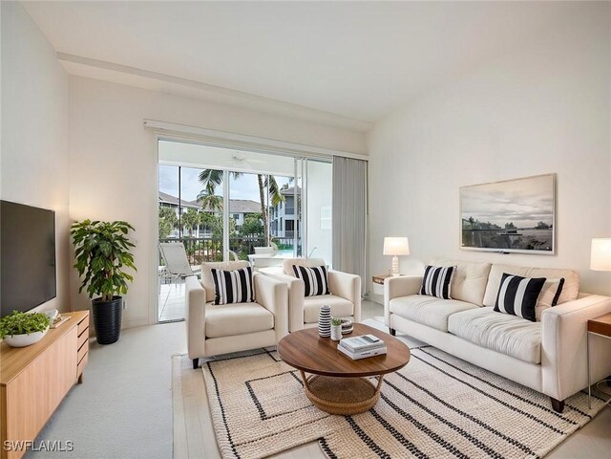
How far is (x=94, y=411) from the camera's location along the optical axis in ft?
6.40

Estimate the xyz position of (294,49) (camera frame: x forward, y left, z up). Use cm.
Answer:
(295, 11, 178)

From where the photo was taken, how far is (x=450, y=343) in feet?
8.55

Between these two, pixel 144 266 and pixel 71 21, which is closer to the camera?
pixel 71 21

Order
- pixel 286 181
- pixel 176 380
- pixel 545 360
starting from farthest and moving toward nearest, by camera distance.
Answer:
pixel 286 181, pixel 176 380, pixel 545 360

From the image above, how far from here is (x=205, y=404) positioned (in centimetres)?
205

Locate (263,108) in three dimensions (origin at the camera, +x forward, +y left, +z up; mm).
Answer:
(4176, 596, 1693)

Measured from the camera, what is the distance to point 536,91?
9.16 feet

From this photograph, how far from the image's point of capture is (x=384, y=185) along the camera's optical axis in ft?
15.6

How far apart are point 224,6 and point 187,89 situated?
148cm

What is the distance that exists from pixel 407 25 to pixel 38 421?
3770 mm

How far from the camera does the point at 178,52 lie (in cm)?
300

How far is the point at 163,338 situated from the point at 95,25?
10.0 feet

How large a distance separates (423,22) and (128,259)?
368cm

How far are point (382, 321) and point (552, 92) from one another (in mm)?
2967

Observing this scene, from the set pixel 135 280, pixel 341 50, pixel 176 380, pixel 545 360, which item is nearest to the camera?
pixel 545 360

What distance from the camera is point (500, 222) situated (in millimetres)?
3109

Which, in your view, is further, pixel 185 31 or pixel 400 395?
pixel 185 31

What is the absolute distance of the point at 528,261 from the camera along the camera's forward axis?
2898 millimetres

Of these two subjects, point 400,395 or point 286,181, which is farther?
point 286,181

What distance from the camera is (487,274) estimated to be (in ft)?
9.91

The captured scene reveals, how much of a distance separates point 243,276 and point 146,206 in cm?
160

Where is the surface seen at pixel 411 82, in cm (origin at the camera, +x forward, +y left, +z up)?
(366, -131, 180)
